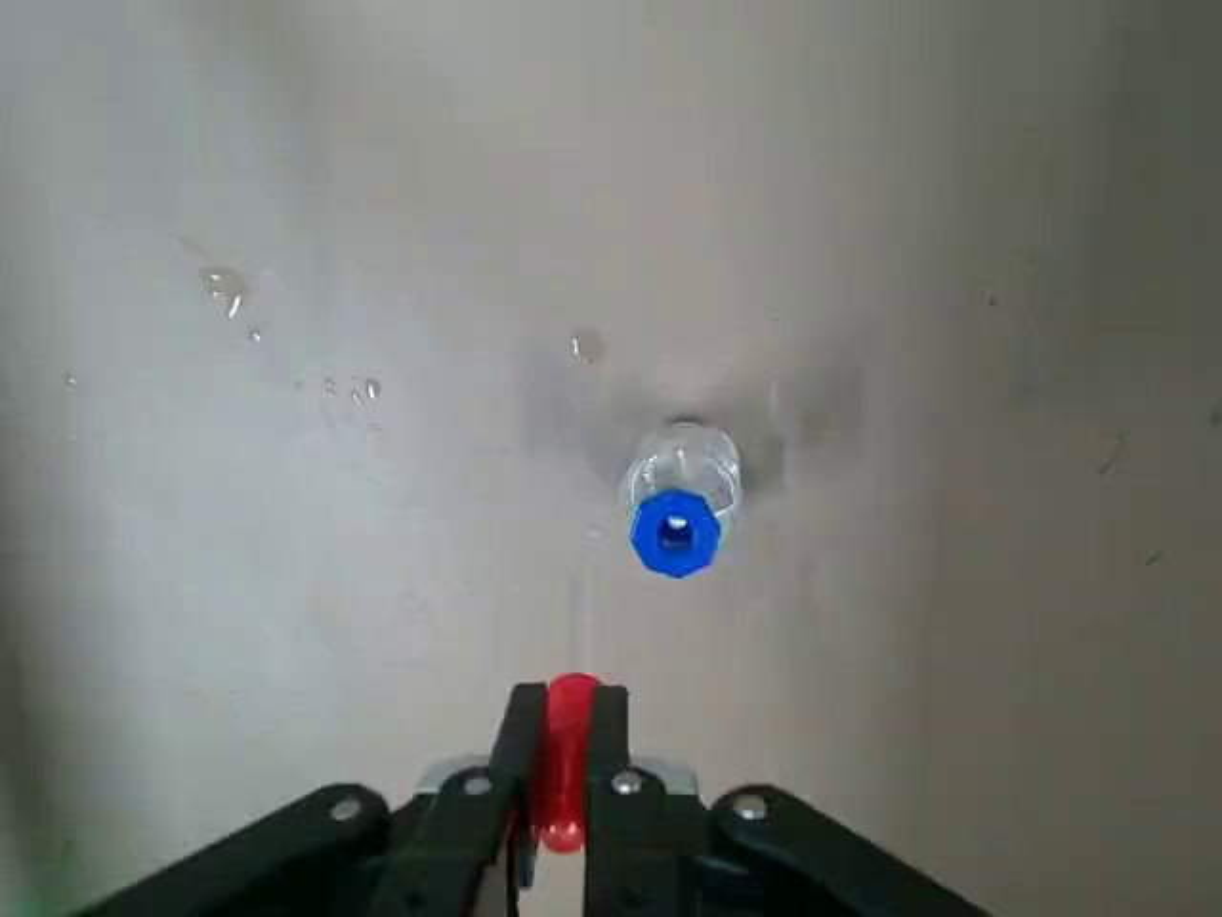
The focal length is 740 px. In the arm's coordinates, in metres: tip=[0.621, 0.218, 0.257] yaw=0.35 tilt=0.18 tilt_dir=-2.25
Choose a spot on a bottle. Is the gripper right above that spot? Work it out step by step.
Bottle: pixel (673, 505)
Where the gripper would land: (650, 524)
Offset right in the image ≈ 0.009 m
Offset up in the image ≈ 0.008 m
Image right, in the arm's axes = (cos(yaw), sin(yaw)) = (cos(0.35), sin(0.35)) = (0.939, 0.343)
Image up, in the arm's axes = (-sin(yaw), cos(yaw)) = (-0.343, 0.939)
Move = offset right × image right + offset up × image up = 0.009 × (0.939, 0.343) + 0.008 × (-0.343, 0.939) = (0.006, 0.011) m
Target = tip + move = (0.621, 0.218) + (0.006, 0.011) = (0.627, 0.229) m
Length of the move = √(0.006² + 0.011²) = 0.013 m
Lined up (within 0.02 m)? 0.013 < 0.02, so yes
